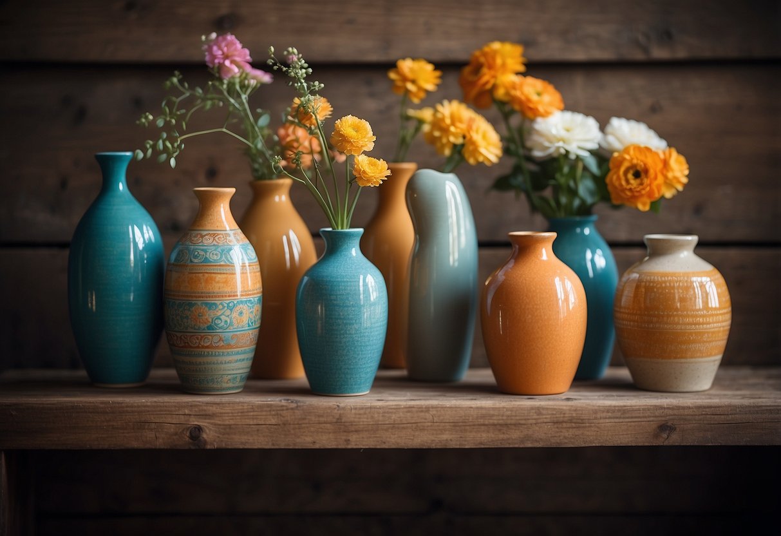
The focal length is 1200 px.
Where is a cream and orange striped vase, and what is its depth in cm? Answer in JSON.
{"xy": [672, 317], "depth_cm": 108.8}
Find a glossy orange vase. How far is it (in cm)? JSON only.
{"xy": [393, 257], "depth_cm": 117.4}
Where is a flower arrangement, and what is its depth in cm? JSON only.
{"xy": [568, 143], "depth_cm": 115.3}
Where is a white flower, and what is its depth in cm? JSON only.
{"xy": [563, 135], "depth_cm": 115.2}
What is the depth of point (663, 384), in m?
1.106
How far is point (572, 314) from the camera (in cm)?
107.9
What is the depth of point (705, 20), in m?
1.282
